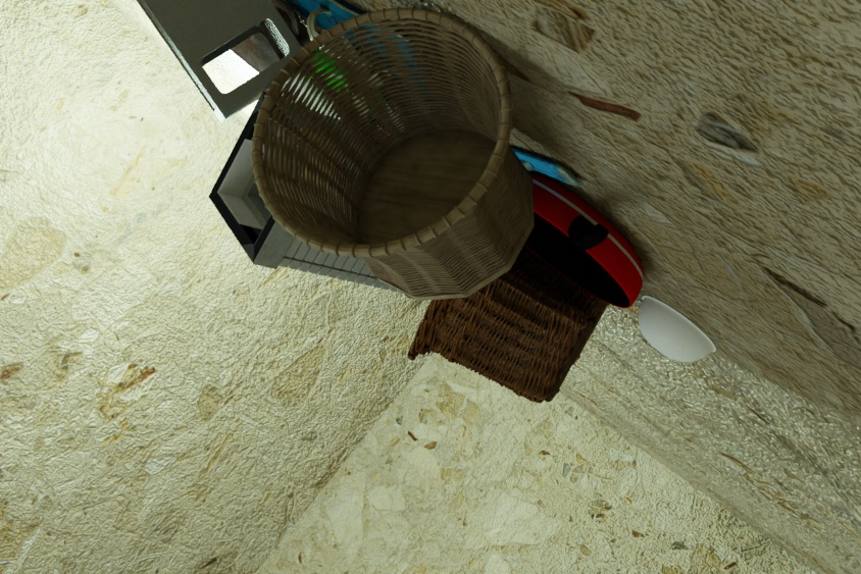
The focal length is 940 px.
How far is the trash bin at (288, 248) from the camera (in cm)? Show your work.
Opposite edges: (254, 108), (391, 289)
True size ≈ 26.4 cm
Size in pixels = sqrt((391 - 254)^2 + (289 - 108)^2) = 227 px
Depth = focal length * true size / size in pixels = 940 * 26.4 / 227 = 109.3 cm
